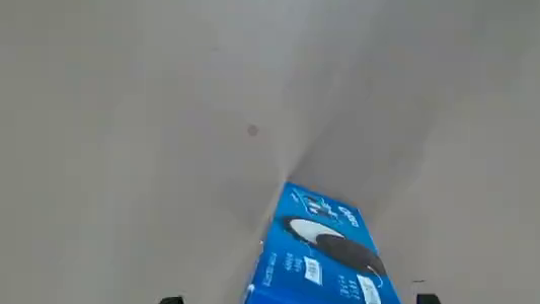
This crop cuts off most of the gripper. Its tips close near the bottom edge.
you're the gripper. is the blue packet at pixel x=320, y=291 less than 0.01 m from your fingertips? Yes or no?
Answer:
no
